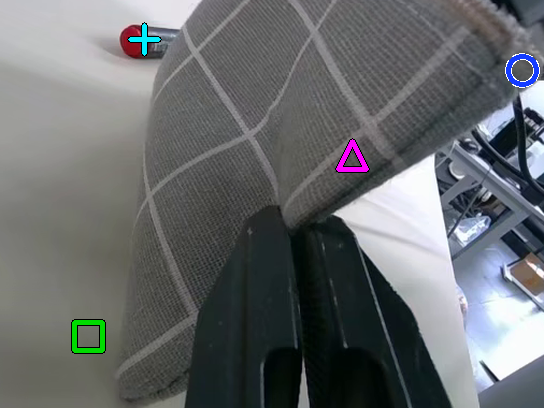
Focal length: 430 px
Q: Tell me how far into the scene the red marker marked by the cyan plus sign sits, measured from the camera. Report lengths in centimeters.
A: about 23.2 cm
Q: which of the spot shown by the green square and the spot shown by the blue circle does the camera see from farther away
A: the spot shown by the green square
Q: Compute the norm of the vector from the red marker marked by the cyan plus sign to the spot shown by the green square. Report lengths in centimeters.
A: about 18.3 cm
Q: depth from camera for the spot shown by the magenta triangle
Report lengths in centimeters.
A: about 7.4 cm
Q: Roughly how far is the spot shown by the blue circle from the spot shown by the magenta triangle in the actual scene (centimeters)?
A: about 2.8 cm
